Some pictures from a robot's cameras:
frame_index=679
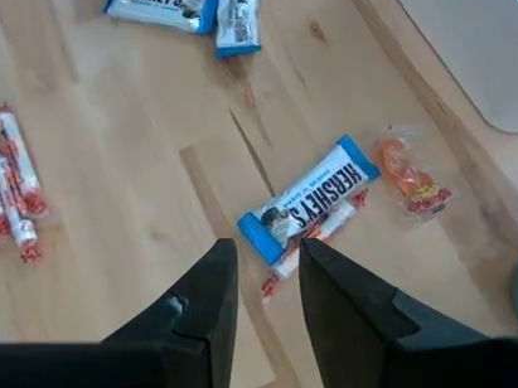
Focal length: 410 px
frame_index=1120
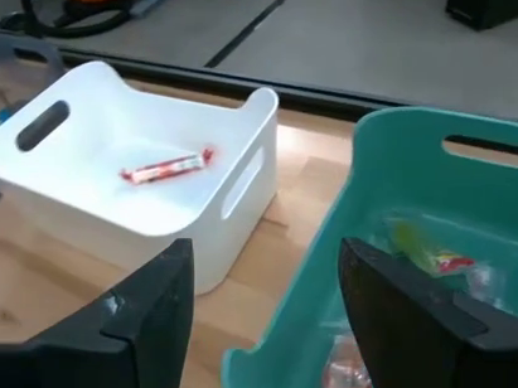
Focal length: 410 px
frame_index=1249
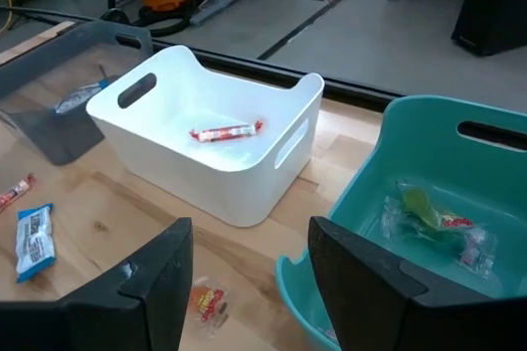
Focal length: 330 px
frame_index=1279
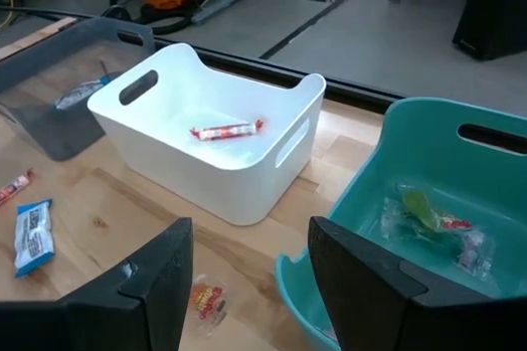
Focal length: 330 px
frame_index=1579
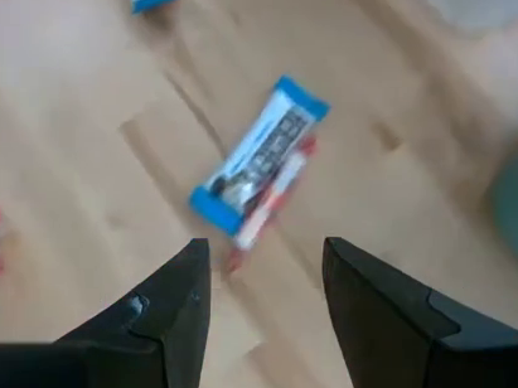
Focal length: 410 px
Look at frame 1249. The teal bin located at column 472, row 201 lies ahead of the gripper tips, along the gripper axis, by 5.6 in.
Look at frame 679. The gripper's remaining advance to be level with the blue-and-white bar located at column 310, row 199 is 5.4 in.
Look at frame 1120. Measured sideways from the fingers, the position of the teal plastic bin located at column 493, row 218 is 5.9 in right.
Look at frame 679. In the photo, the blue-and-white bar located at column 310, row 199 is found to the right of the gripper.
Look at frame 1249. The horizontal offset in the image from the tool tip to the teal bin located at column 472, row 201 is 7.3 in right.
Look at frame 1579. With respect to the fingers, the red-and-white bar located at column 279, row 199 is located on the right.
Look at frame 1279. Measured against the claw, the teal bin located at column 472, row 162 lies right.
